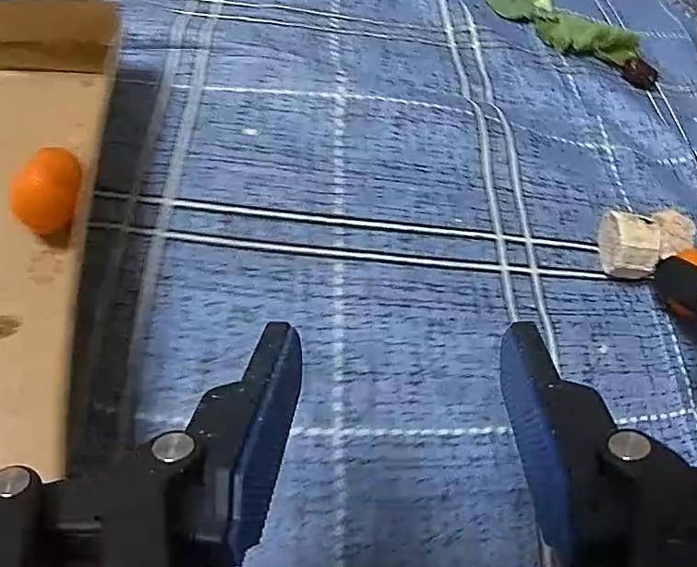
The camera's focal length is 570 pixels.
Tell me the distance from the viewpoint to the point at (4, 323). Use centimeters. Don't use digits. seventeen centimetres
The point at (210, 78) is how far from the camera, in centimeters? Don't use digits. twenty-six centimetres
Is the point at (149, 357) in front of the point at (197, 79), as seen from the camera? yep
